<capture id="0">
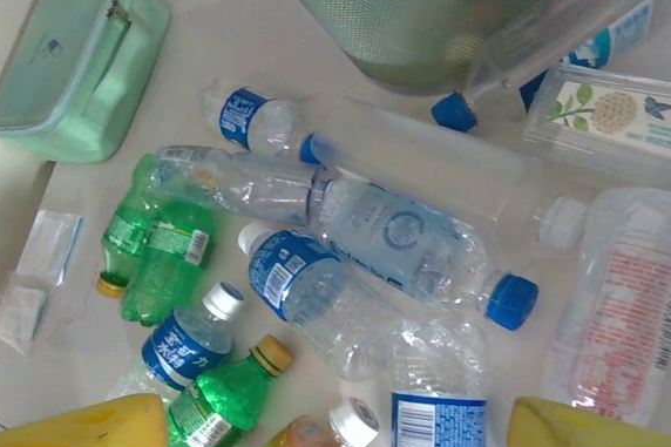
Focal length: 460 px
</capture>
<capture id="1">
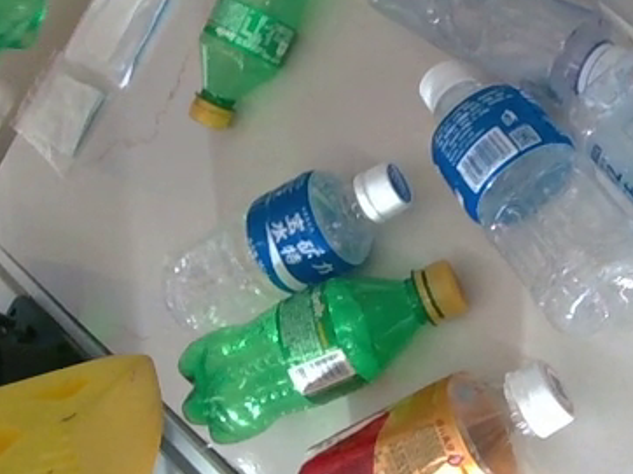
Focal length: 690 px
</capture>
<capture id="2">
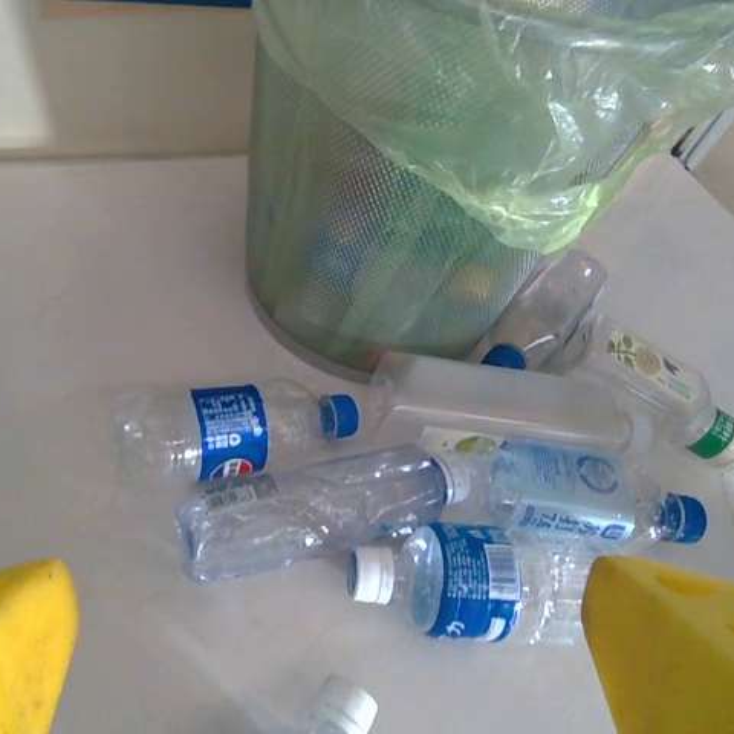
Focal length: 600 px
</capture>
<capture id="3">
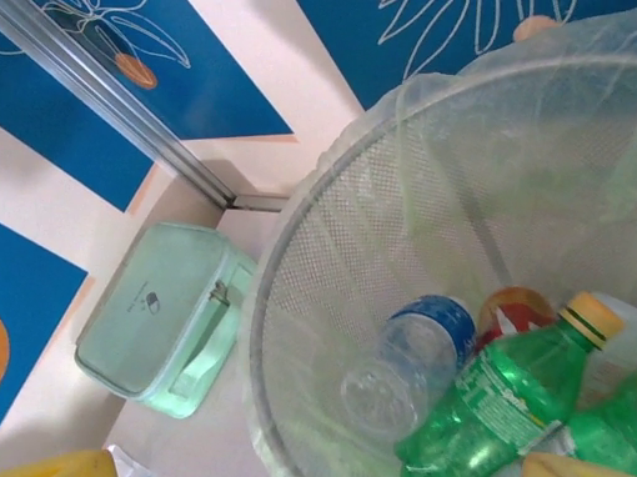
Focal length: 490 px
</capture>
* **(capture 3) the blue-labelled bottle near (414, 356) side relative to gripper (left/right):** right
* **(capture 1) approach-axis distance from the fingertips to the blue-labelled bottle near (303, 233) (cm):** 24.5
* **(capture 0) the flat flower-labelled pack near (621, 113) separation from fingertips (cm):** 25.0
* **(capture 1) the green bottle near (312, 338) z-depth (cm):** 35.0
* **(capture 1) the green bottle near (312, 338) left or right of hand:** left
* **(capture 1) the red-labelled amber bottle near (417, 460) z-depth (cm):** 30.0
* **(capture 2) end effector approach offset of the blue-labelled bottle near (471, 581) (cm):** 17.0
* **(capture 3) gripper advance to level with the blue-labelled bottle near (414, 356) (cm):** 20.9
